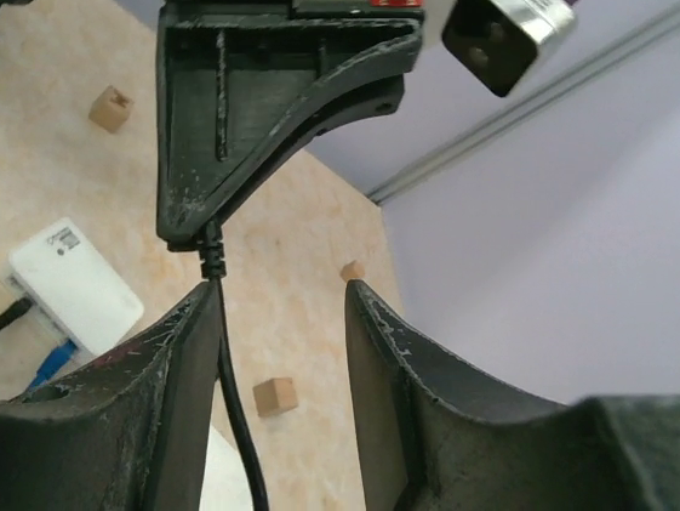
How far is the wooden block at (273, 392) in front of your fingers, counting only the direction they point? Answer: 12.4 cm
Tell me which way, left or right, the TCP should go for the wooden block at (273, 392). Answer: left
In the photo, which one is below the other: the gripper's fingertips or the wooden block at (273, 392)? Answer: the wooden block at (273, 392)
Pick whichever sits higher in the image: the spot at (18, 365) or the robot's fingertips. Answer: the robot's fingertips
